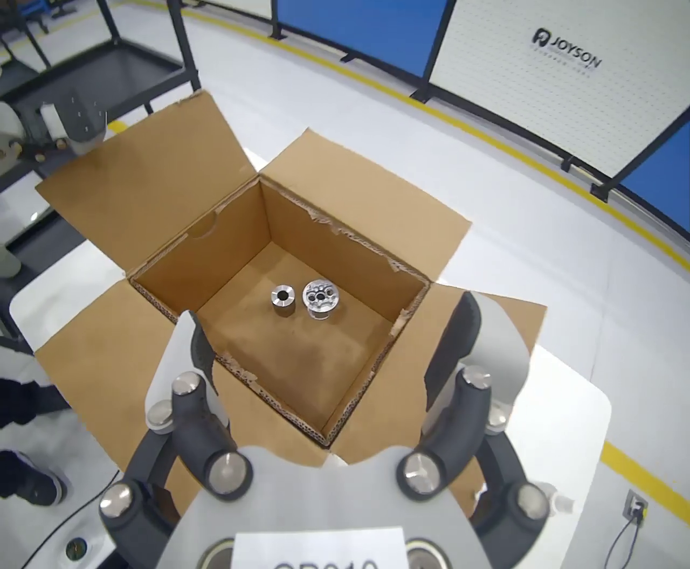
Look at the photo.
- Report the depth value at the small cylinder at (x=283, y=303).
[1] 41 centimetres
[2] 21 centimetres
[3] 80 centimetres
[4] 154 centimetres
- [1] 41 centimetres
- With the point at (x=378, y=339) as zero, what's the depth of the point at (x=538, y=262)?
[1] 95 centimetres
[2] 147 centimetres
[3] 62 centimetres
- [1] 95 centimetres
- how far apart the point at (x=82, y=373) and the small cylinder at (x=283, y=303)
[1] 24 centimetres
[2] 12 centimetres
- [1] 24 centimetres
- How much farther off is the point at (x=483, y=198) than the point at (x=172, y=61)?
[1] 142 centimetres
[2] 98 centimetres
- [2] 98 centimetres
